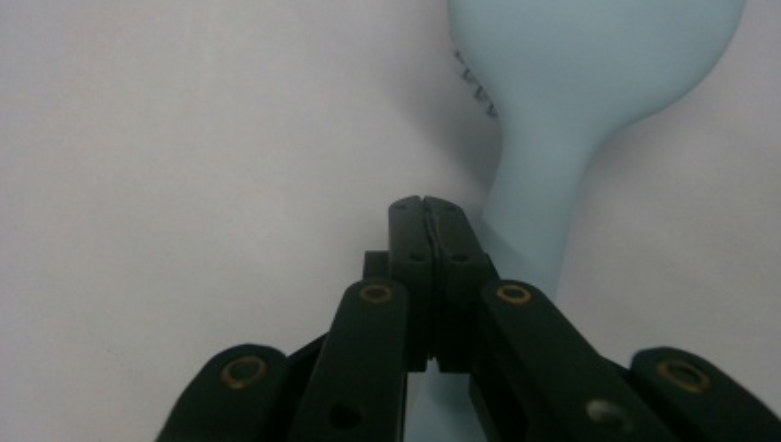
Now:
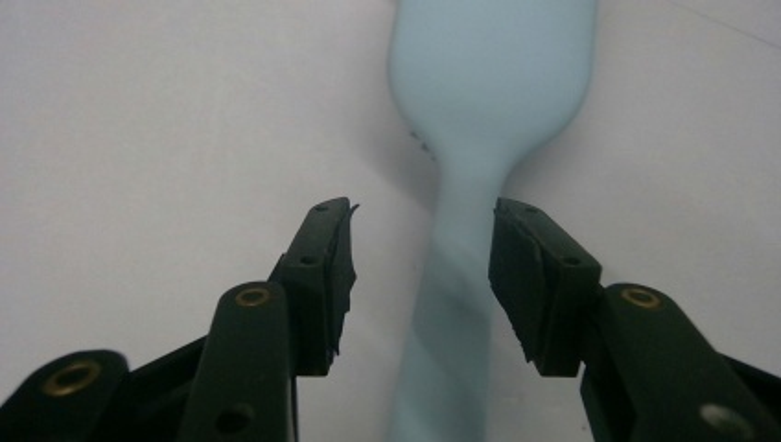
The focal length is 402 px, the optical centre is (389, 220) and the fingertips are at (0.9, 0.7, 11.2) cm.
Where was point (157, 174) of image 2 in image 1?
[137, 116]
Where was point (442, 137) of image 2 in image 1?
[517, 105]
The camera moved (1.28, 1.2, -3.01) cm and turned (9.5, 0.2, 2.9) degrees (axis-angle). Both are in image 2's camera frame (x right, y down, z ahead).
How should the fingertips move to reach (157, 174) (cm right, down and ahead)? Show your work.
Same point in image 1: (137, 116)
Lens distortion: small
Corrected for the turn = (137, 116) rotated by (-9.5, -0.2, -2.9) degrees = (138, 197)
Shift in y = 197 − 174 = 23 px
Pixels from centre = 197 − 220 = -23 px
Depth = (focal length × move down − pixels from centre × move ahead) ÷ shift = (402 × 1.2 − (-23) × (-3.01)) ÷ 23 = (482.4 − 69.23) ÷ 23 = 413.17 ÷ 23 = 18.0 cm
Right of the camera = (x − centre x) × depth ÷ focal length = (157 − 389) × 18.0 ÷ 402 = -10.4 cm
Down from the camera = (y − centre y) × depth ÷ focal length = (174 − 220) × 18.0 ÷ 402 = -2.1 cm
Offset = (right, down, depth) − fingertips = (-10.4, -2.1, 18.0) − (0.9, 0.7, 11.2) = (-11.3, -2.8, 6.8) cm
If I closed now, would that point be between the fingertips? no
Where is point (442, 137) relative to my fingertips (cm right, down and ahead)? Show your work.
Same point in image 1: (517, 105)
Lens distortion: small
Corrected for the turn = (517, 105) rotated by (-9.5, -0.2, -2.9) degrees = (507, 169)
Shift in x = 507 − 442 = 65 px
Pixels from centre = 507 − 389 = 118 px
Depth = (focal length × move right − pixels from centre × move ahead) ÷ shift = (402 × 1.28 − 118 × (-3.01)) ÷ 65 = (514.56 − (-355.18)) ÷ 65 = 869.74 ÷ 65 = 13.4 cm
Right of the camera = (x − centre x) × depth ÷ focal length = (442 − 389) × 13.4 ÷ 402 = 1.8 cm
Down from the camera = (y − centre y) × depth ÷ focal length = (137 − 220) × 13.4 ÷ 402 = -2.8 cm
Offset = (right, down, depth) − fingertips = (1.8, -2.8, 13.4) − (0.9, 0.7, 11.2) = (0.9, -3.5, 2.2) cm
If I closed now, would that point be between the fingertips? no
